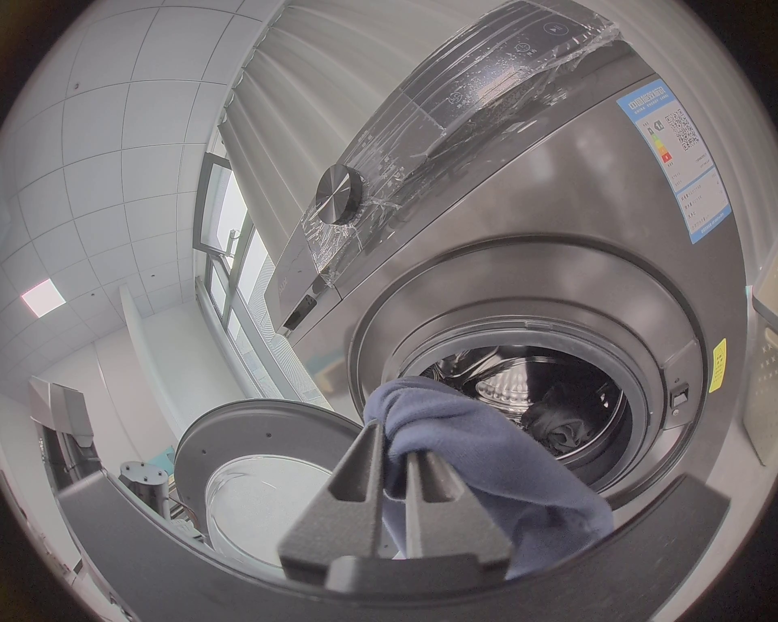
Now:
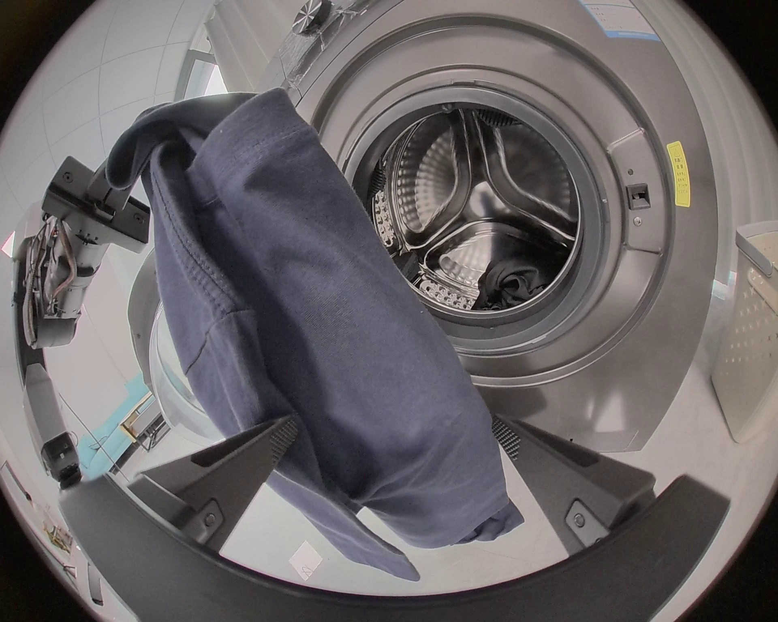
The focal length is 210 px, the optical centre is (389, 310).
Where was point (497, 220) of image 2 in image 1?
[532, 351]
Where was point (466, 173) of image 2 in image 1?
hidden
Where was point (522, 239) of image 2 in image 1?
[558, 364]
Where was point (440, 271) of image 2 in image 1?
[478, 397]
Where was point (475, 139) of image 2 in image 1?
hidden
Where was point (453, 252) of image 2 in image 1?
[490, 380]
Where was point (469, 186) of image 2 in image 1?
hidden
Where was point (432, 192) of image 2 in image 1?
hidden
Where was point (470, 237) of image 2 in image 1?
[506, 367]
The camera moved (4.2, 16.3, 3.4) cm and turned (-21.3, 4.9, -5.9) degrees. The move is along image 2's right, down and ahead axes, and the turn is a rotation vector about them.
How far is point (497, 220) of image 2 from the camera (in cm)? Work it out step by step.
In image 1: (532, 351)
Lens distortion: too large to triangulate
Estimated depth ≈ 41.7 cm
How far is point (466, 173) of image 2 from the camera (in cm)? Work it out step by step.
In image 1: hidden, so can't triangulate
Estimated depth ≈ 38.9 cm
